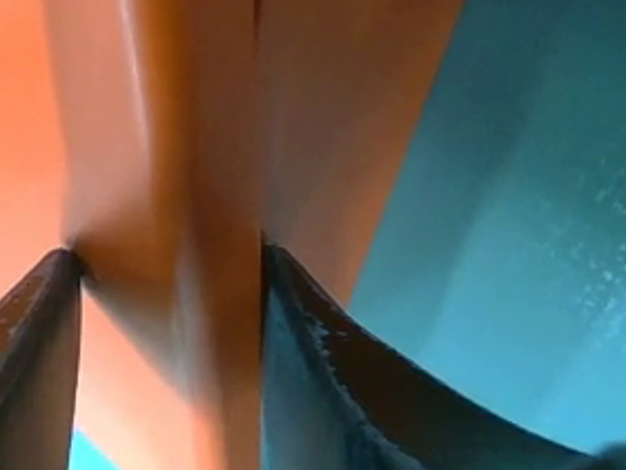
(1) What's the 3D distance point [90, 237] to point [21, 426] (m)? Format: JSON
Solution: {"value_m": 0.051}
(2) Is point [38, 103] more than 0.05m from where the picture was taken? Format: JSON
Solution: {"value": true}
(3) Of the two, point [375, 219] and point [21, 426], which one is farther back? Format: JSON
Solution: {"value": "point [375, 219]"}
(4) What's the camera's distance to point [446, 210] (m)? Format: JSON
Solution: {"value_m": 0.172}
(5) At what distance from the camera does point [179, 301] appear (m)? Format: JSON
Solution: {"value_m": 0.125}
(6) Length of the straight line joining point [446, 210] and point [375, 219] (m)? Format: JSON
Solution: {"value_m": 0.015}
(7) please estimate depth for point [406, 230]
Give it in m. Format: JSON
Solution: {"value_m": 0.184}
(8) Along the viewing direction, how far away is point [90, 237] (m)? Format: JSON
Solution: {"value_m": 0.134}
